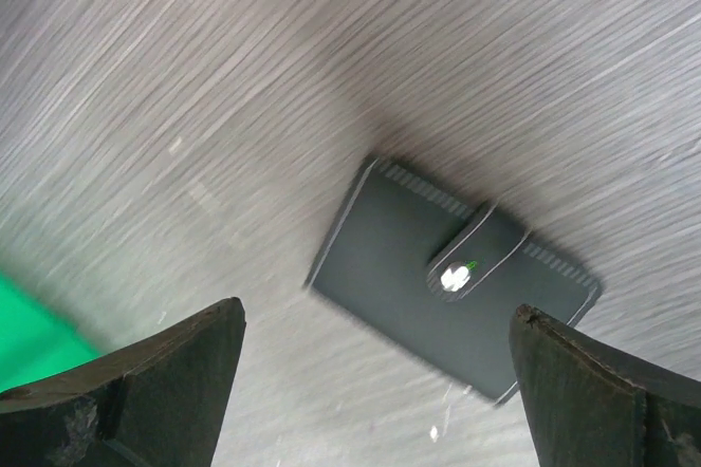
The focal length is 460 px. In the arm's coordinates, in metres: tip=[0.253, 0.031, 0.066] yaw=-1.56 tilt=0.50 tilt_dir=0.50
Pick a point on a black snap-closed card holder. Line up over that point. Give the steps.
Black snap-closed card holder: at (430, 264)
Going straight down, the gripper lands at: (403, 258)
Error right in the picture ≈ 0.011 m
Error up in the picture ≈ 0.000 m
Picture right, in the arm's axes = (cos(yaw), sin(yaw)) = (cos(-1.56), sin(-1.56)) = (0.011, -1.000)
Picture up, in the arm's axes = (-sin(yaw), cos(yaw)) = (1.000, 0.011)
Move = error right × picture right + error up × picture up = 0.011 × (0.011, -1.000) + 0.000 × (1.000, 0.011) = (0.000, -0.011) m
Goal = tip + move = (0.253, 0.031) + (0.000, -0.011) = (0.253, 0.020) m
Distance to move = √(0.000² + (-0.011)²) = 0.011 m
Lined up to begin with (within 0.02 m)? 0.011 < 0.02, so yes
